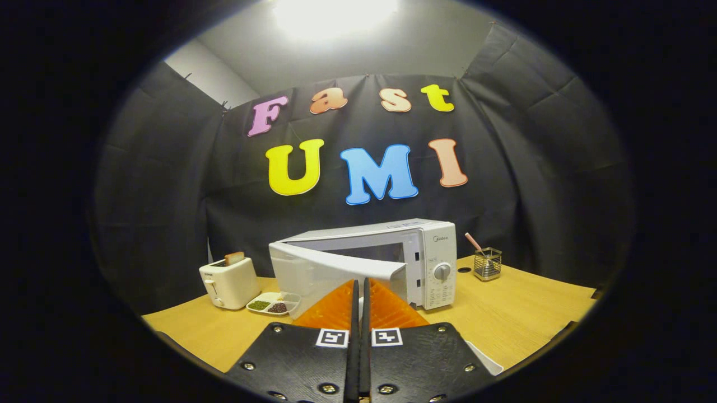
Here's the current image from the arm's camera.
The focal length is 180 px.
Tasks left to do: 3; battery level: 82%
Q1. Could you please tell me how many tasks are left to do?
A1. 3 tasks.

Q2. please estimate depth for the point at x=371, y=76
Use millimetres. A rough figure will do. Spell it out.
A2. nine hundred twelve millimetres

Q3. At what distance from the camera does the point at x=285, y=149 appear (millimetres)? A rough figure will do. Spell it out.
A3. eight hundred sixty-nine millimetres

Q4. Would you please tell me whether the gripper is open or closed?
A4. The gripper looks closed, or very nearly so.

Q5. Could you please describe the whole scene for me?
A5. A gripper is reaching toward a white microwave with its door partly open, standing on a light wooden table. A white toaster with bread in it and a divided dish are to the left, and a metal mesh holder is to the right. Behind them, a black curtain carries colourful letters spelling "Fast UMI".

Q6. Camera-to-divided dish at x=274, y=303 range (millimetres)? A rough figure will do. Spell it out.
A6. four hundred fifty-six millimetres

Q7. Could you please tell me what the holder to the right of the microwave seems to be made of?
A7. Metal mesh or wire.

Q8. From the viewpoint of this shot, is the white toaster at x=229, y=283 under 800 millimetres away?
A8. yep

